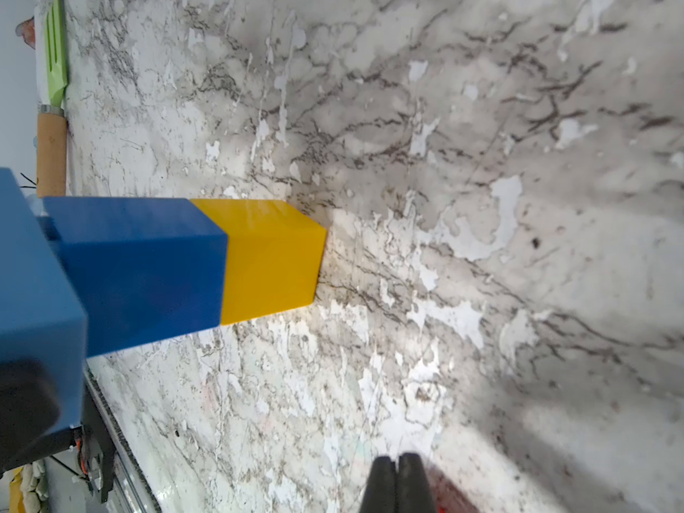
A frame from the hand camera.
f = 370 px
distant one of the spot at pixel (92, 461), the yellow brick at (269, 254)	spot at pixel (92, 461)
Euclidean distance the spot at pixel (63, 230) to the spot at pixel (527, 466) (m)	0.129
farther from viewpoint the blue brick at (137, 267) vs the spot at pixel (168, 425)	spot at pixel (168, 425)
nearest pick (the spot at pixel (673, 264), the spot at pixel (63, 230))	spot at pixel (673, 264)
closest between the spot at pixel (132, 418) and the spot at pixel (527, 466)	spot at pixel (527, 466)
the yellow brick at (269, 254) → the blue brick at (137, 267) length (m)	0.042
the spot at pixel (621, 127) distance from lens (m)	0.075
